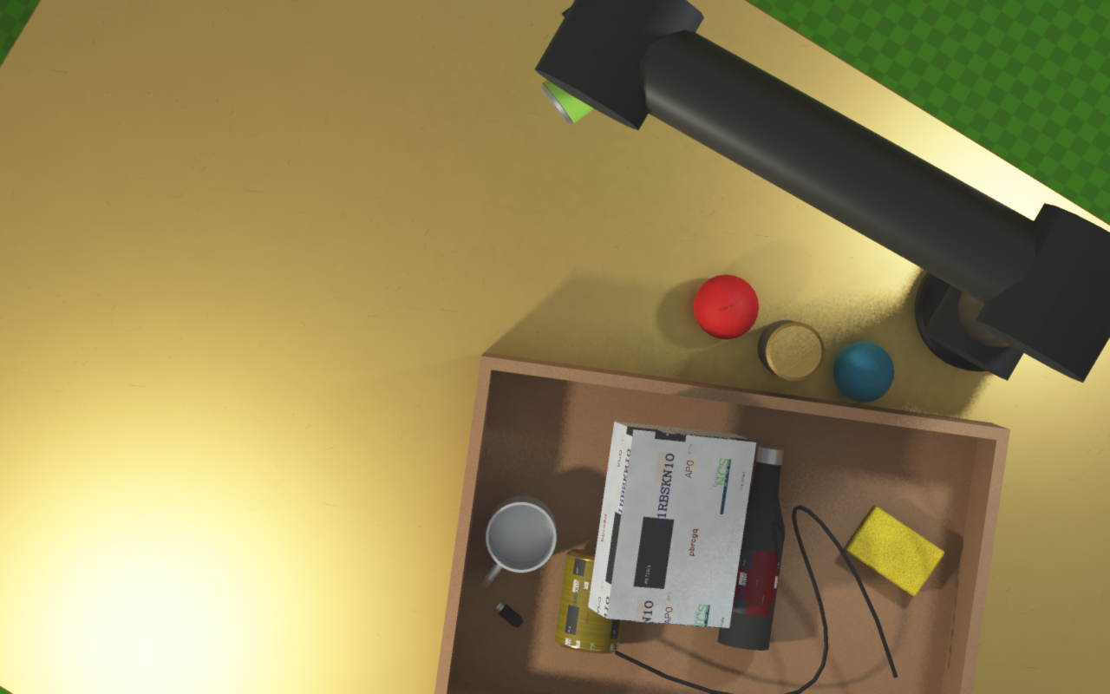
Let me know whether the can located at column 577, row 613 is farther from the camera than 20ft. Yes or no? no
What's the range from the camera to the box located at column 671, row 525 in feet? 8.7ft
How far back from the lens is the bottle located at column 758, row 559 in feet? 9.1ft
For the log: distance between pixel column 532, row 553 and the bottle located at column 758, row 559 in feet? 0.9ft
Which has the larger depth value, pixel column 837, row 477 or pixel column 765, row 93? pixel column 837, row 477
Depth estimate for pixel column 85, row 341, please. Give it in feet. 9.3ft
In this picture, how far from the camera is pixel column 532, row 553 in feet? 9.3ft
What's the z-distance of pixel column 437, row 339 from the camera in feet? 9.3ft
